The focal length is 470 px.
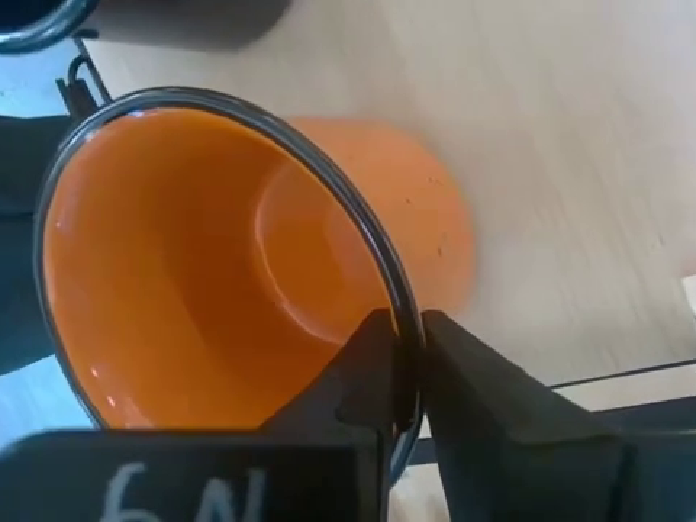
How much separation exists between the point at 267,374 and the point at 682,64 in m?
0.273

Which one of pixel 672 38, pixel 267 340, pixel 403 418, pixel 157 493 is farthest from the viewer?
pixel 672 38

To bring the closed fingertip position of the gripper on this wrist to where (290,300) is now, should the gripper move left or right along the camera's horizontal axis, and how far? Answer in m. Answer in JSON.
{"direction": "left", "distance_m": 0.035}

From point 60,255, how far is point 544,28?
0.895 feet

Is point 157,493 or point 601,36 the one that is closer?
point 157,493

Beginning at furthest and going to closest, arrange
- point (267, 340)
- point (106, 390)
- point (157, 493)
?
point (267, 340) → point (106, 390) → point (157, 493)

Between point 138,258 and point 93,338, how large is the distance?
2.6cm

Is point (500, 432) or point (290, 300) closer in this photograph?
point (500, 432)

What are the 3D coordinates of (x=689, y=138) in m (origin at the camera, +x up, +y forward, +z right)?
(0.070, 0.258, 0.195)

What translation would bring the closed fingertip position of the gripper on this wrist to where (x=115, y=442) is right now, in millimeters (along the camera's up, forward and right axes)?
(4, -73, -33)

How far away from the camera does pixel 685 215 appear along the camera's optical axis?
271mm

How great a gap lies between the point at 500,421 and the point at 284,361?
0.107 metres

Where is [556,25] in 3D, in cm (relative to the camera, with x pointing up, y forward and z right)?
(13.7, 26.6, 12.1)

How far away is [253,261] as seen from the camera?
16.4 cm

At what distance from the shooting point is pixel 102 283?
14.0 cm

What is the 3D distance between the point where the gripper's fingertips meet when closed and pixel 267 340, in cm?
6.9

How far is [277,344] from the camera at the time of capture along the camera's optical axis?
162mm

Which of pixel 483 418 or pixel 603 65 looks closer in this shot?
pixel 483 418

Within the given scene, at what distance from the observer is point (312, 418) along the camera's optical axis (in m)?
0.062

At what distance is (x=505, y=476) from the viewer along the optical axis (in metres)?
0.060

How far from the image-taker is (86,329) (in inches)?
5.39

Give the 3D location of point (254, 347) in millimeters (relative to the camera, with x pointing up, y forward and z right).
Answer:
(-29, 160, -31)

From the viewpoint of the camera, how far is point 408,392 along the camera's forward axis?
95 millimetres

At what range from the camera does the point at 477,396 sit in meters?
0.068

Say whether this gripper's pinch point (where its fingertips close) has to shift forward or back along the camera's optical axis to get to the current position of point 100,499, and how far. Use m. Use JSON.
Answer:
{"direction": "back", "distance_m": 0.072}

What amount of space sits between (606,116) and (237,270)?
0.778 feet

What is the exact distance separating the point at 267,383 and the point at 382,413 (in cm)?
9.4
